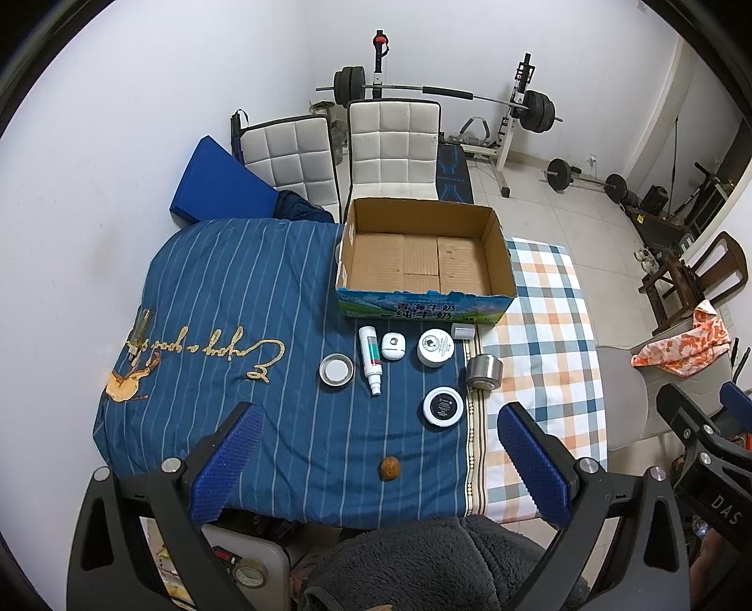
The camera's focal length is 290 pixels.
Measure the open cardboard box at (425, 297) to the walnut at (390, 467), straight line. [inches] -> 11.6
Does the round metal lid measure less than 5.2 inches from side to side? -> yep
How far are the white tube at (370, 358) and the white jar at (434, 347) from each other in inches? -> 4.7
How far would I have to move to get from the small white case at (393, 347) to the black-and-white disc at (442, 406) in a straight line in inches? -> 5.7
